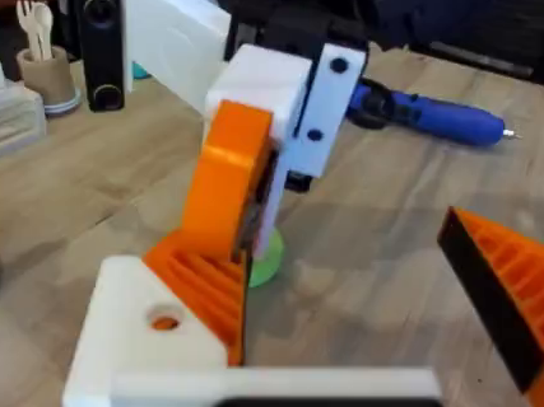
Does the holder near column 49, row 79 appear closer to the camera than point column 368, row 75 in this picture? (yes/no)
yes
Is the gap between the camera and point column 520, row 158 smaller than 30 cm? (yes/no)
no
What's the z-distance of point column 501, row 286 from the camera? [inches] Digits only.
5.1
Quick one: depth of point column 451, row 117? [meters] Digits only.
0.618
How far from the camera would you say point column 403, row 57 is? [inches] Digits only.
35.4
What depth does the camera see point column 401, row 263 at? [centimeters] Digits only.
43.4
